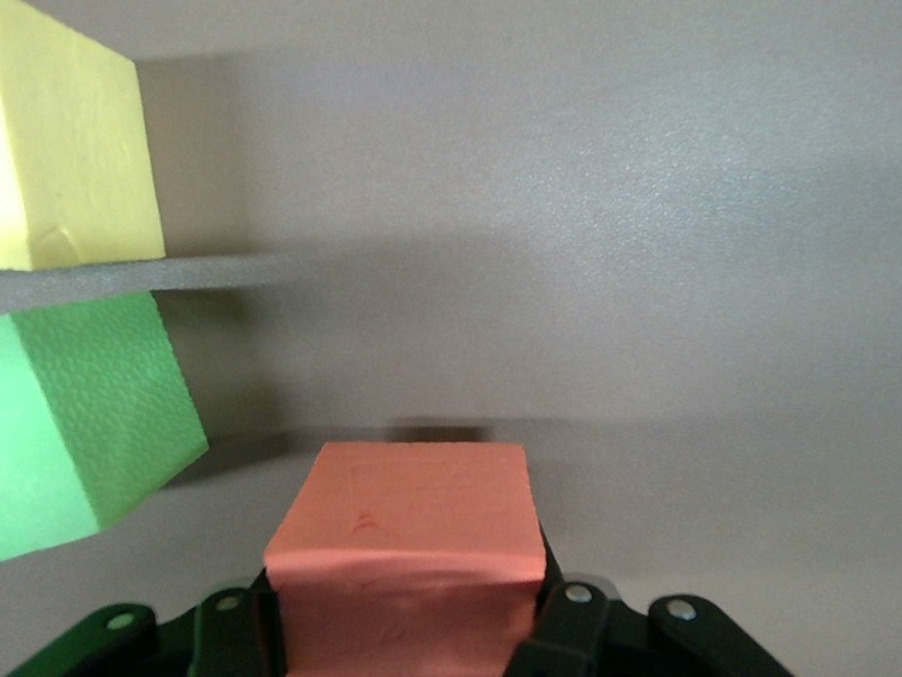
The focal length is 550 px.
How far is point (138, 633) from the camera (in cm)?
10.2
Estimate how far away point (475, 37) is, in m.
0.17
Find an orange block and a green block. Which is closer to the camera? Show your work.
Orange block: at (405, 556), depth: about 11.7 cm
Green block: at (99, 416), depth: about 14.9 cm
Comparison: 11.7 < 14.9
Closer to the camera: orange block
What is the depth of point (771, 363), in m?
0.19
